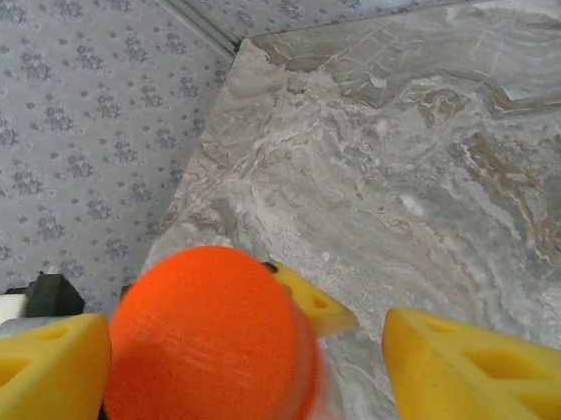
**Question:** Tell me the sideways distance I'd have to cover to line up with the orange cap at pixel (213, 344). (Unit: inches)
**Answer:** Something like 0.3 in left.

